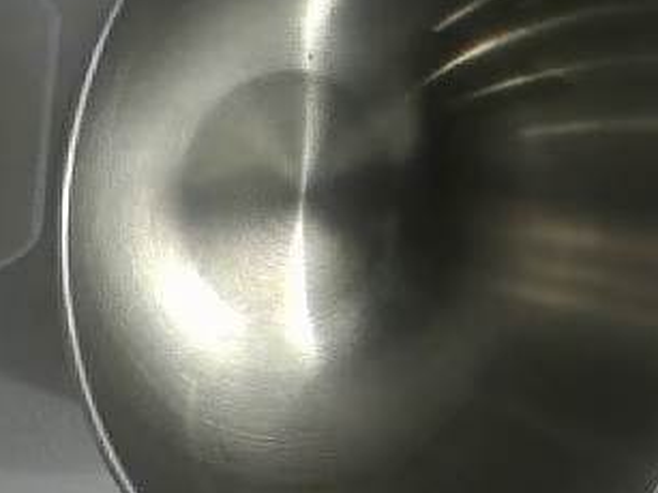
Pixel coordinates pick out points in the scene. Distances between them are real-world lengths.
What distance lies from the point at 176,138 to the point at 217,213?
0.089ft

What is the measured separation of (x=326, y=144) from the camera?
1.160 feet

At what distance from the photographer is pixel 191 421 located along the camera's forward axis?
1.087 ft

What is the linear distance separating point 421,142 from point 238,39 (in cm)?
7.1

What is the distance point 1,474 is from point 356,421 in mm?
107

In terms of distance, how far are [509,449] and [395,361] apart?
49 millimetres

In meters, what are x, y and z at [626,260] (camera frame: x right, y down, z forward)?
(0.091, 0.004, 0.337)

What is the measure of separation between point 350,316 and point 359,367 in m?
0.017

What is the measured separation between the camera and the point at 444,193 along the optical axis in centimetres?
36.4

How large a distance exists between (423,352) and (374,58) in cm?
9.6

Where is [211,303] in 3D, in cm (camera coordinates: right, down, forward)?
(-3.6, 1.8, 34.5)

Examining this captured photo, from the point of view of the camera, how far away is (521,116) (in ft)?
1.137

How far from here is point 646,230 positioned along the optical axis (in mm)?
333

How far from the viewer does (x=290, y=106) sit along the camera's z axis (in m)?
0.345

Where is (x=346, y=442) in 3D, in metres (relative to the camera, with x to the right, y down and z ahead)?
(0.005, 0.061, 0.346)

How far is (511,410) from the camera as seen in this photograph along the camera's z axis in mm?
343

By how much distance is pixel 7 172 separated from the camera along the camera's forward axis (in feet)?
1.006

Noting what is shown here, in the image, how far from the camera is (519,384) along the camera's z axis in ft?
1.135
